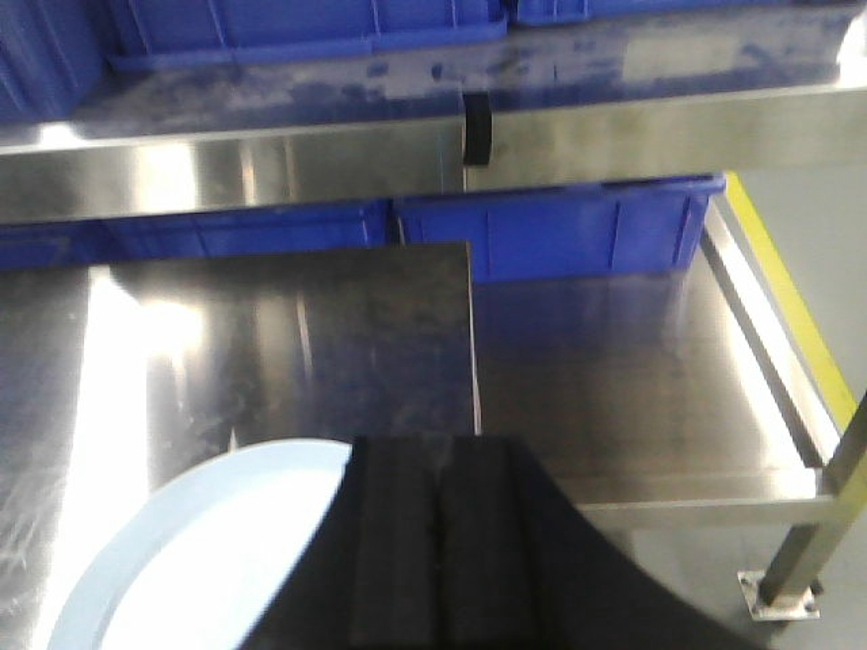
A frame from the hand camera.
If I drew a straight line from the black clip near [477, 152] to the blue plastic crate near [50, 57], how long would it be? 322 mm.
